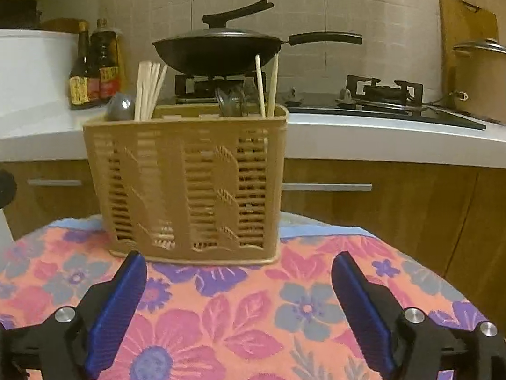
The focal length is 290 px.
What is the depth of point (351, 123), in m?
0.38
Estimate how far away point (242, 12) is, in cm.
59.4
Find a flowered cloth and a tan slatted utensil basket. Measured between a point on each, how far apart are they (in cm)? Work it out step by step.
Flowered cloth: at (238, 379), depth ≈ 16.3 cm
Tan slatted utensil basket: at (189, 183), depth ≈ 24.3 cm
Offset across the image ≈ 14.0 cm
Depth offset = 24.3 - 16.3 = 8.0 cm
Total distance = √(offset across the image² + depth offset²) = √(14.0² + 8.0²) = 16.1 cm
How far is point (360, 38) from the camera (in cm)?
55.3
